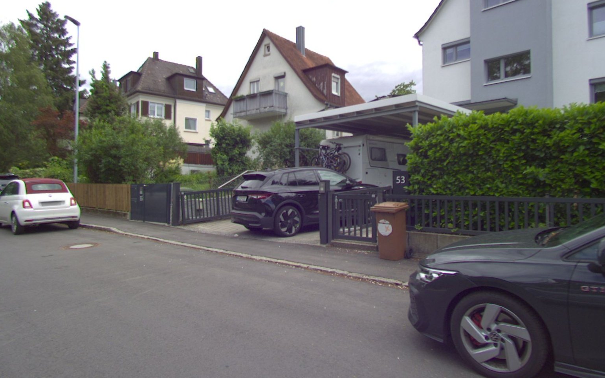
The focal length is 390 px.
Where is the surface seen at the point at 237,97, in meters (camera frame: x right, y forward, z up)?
(-4.40, 25.91, 5.97)

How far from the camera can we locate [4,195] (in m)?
11.4

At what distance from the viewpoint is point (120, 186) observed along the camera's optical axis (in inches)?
595

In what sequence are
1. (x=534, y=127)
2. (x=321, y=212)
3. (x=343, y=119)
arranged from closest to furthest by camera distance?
(x=534, y=127) → (x=321, y=212) → (x=343, y=119)

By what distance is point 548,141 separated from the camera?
5.74 meters

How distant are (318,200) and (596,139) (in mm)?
4592

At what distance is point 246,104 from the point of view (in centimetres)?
2352

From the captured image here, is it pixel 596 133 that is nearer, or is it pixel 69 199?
pixel 596 133

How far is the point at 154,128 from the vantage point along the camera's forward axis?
1932 centimetres

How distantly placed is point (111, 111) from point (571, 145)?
20062 millimetres

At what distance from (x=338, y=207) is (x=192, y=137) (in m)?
29.7

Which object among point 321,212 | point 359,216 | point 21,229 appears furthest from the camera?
point 21,229

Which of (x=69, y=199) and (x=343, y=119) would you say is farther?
(x=343, y=119)

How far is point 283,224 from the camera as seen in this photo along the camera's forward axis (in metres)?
9.08

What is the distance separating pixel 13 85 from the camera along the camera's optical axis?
3582 cm

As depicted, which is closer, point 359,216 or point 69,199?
point 359,216

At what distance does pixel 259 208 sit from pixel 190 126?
28588mm

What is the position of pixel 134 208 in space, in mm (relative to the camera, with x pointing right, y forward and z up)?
(-5528, 12750, -611)

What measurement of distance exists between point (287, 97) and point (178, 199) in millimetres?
13258

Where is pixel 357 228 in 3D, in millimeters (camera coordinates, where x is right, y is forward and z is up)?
(1215, 8758, -850)

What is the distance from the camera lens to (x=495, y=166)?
6263 millimetres

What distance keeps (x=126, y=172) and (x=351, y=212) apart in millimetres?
9348

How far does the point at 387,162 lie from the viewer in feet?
48.0
